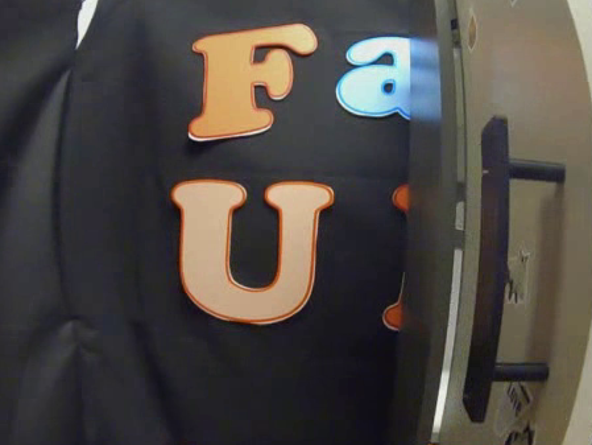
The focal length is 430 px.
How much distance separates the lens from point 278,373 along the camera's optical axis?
0.824 meters

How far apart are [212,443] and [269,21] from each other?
1.125m

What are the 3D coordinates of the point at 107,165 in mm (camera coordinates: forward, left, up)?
(904, 435, 158)

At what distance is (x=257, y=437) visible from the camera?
0.822 m

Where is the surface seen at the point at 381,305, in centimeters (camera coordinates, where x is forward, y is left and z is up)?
(80.8, -17.0, -18.5)

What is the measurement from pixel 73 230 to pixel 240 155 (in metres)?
0.435

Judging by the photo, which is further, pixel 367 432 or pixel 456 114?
pixel 367 432

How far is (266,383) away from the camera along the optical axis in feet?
2.710

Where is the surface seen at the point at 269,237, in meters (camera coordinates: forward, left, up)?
(0.837, 0.053, -0.032)

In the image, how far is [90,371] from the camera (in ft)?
2.776

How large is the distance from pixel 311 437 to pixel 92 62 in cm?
115.6

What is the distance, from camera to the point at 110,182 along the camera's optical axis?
35.44 inches

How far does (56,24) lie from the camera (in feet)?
2.784

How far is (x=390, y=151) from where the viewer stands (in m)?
0.827

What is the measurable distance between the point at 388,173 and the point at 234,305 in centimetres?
43.3

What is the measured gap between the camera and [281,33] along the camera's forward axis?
891 millimetres

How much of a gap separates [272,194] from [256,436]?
23.58 inches

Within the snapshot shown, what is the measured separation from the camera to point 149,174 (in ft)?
2.939

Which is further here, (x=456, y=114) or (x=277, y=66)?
(x=277, y=66)

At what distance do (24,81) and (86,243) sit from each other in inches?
17.99

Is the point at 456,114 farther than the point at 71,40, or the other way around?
the point at 71,40
